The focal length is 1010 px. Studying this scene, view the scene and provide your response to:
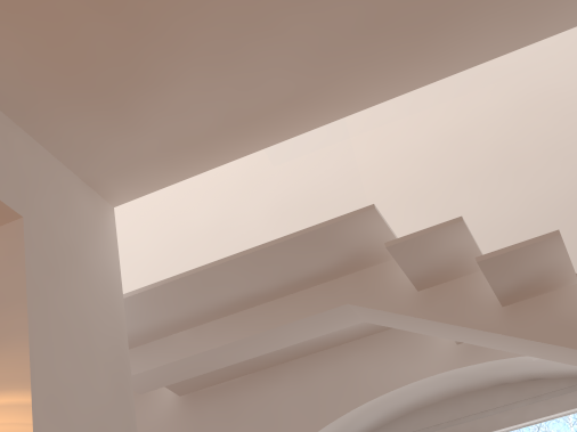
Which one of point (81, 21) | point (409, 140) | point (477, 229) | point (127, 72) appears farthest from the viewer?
point (409, 140)

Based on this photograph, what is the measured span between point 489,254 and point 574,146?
1.53 metres

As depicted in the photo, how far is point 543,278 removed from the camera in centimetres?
387

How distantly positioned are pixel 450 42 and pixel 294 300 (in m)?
1.31

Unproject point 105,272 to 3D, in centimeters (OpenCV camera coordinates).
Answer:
(-72, 23, 396)

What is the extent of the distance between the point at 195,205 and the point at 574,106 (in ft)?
6.75

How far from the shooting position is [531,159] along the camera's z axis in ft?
16.4

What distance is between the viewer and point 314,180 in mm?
5425

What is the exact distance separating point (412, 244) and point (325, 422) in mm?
1338

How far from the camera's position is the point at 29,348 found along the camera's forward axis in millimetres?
3221

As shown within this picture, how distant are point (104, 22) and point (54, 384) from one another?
121 centimetres

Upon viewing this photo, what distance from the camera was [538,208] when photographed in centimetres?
489

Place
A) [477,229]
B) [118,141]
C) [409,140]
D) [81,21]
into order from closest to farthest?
[81,21] → [118,141] → [477,229] → [409,140]

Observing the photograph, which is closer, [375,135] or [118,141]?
[118,141]

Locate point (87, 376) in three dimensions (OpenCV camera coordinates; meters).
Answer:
(-0.71, 0.57, 3.53)

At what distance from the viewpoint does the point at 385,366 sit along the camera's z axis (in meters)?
4.83

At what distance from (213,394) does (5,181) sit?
80.1 inches

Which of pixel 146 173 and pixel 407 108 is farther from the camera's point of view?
pixel 407 108

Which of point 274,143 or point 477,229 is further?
point 477,229

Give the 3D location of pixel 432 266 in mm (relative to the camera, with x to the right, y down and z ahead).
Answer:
(560, 195, 4015)

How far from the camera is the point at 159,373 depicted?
455cm

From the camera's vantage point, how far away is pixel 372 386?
481 cm

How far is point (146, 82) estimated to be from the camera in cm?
361
